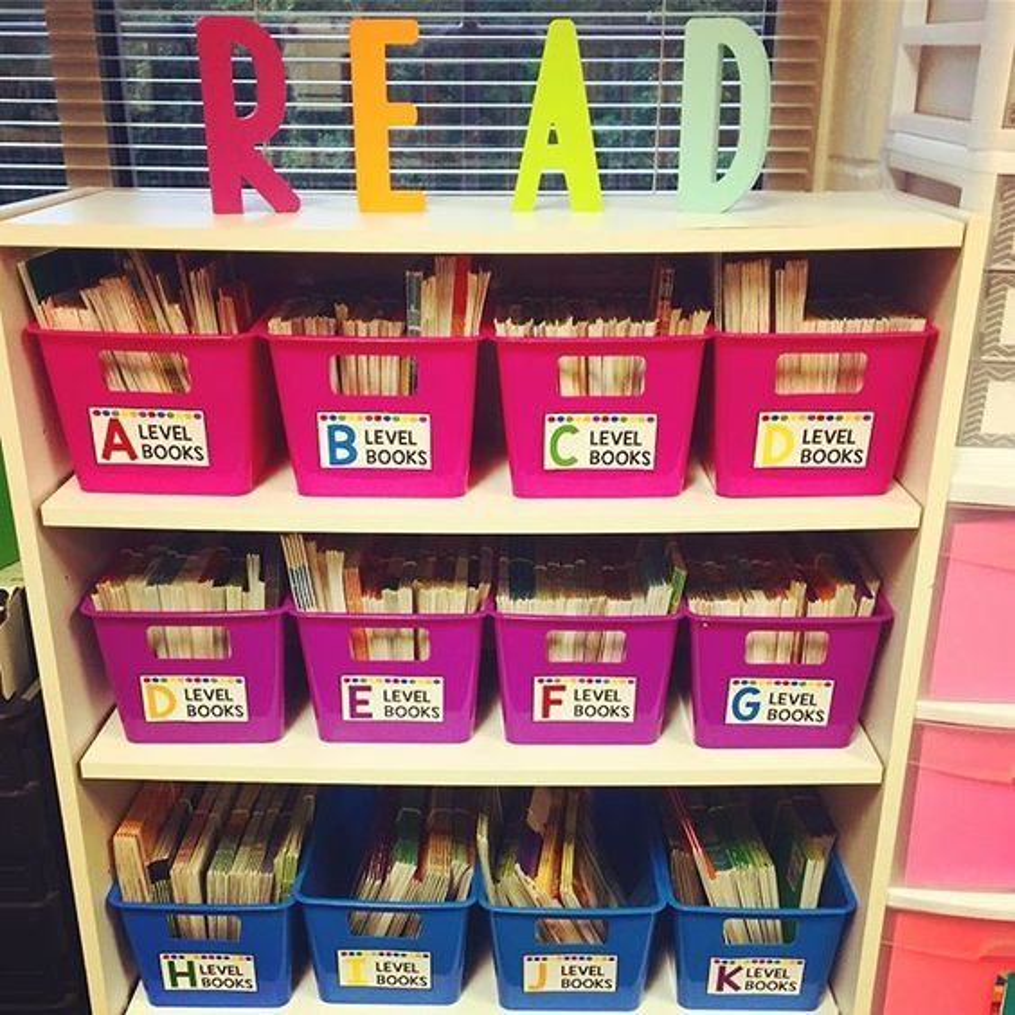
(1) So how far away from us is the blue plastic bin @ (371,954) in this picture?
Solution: The blue plastic bin @ (371,954) sits 1.75 meters from the camera.
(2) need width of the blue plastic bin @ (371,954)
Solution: Width-wise, the blue plastic bin @ (371,954) comes in at 0.19 meters.
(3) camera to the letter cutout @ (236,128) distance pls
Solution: The distance from the camera to the letter cutout @ (236,128) comes out to 1.56 meters.
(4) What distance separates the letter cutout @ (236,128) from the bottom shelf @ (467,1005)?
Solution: The Euclidean distance from the letter cutout @ (236,128) to the bottom shelf @ (467,1005) measures 0.91 meters.
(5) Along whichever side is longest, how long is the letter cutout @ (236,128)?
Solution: The longest visible dimension of the letter cutout @ (236,128) is 0.18 meters.
